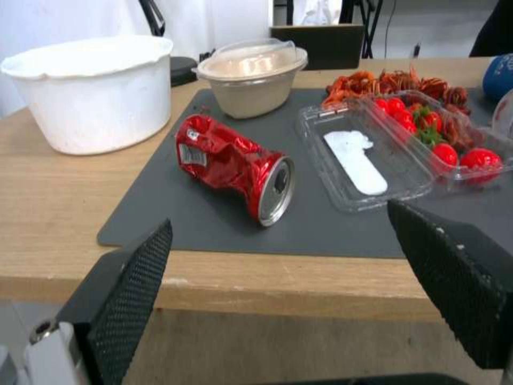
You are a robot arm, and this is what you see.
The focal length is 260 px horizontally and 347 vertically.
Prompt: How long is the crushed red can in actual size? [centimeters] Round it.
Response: 13 cm

